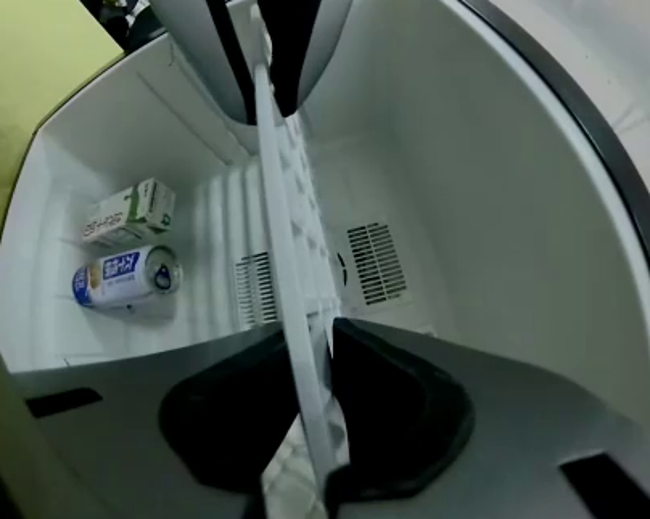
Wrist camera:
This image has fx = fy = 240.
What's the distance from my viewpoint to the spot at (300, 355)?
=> 85 millimetres
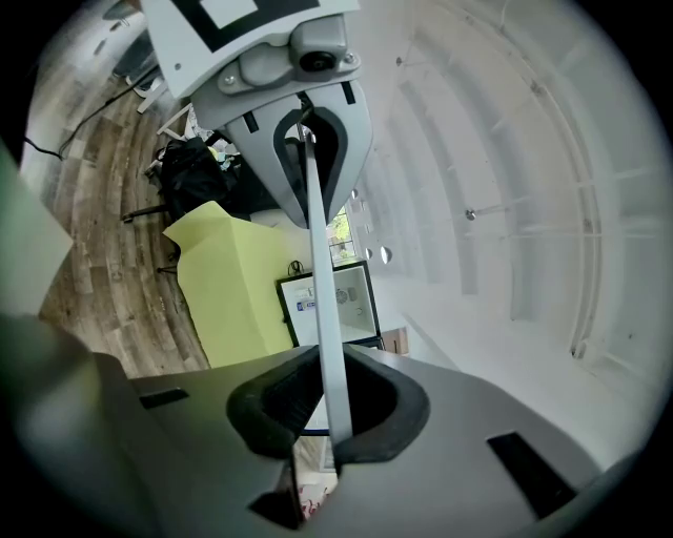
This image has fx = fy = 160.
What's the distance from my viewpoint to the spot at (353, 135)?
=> 93 millimetres
